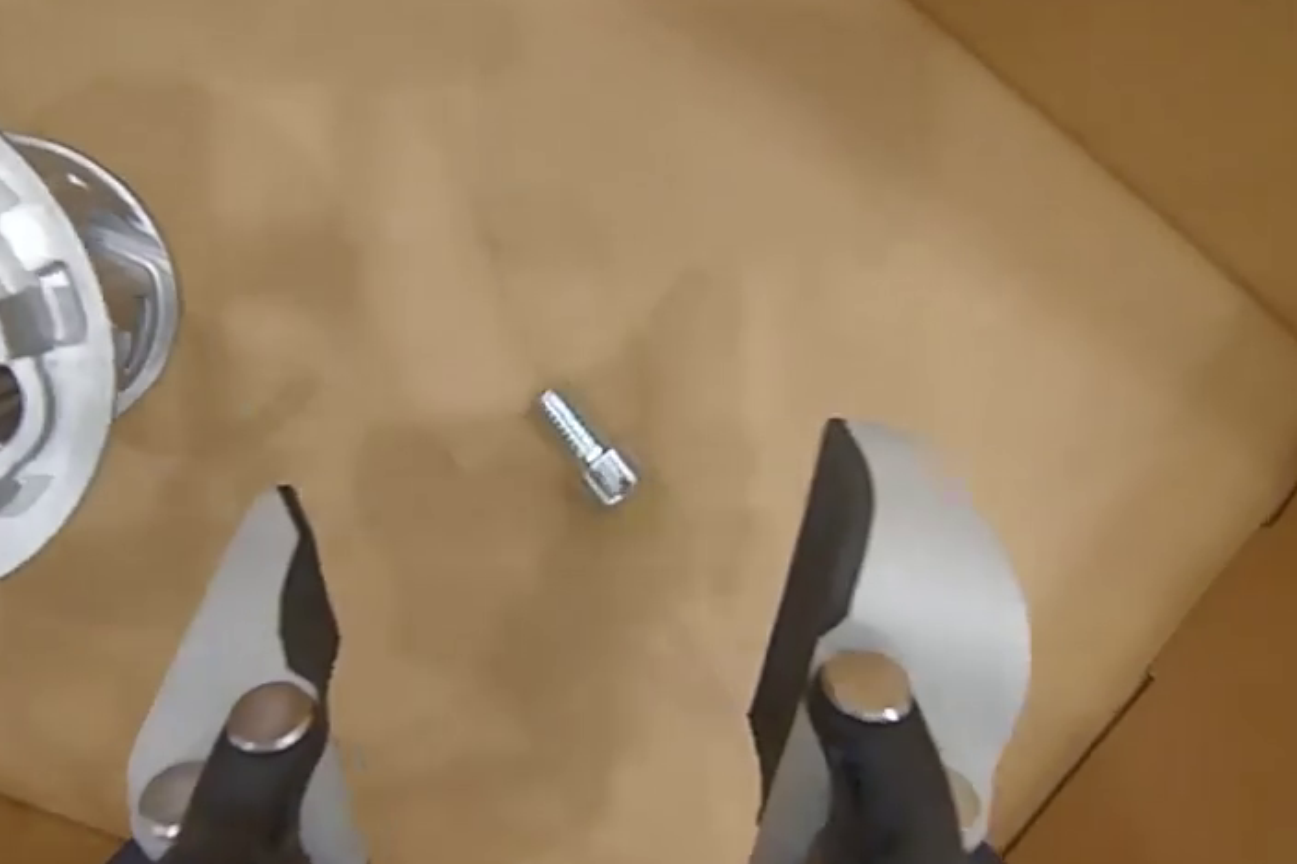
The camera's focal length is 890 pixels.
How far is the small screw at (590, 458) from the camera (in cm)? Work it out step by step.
Physical size ≈ 2.2 cm
Edges: (536, 402), (627, 496)
Apparent size = sqrt((627 - 536)^2 + (496 - 402)^2) = 131 px
Depth = focal length * physical size / apparent size = 890 * 2.2 / 131 = 14.9 cm
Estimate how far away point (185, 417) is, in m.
0.144
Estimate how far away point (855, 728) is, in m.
0.077
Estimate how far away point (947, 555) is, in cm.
8.6
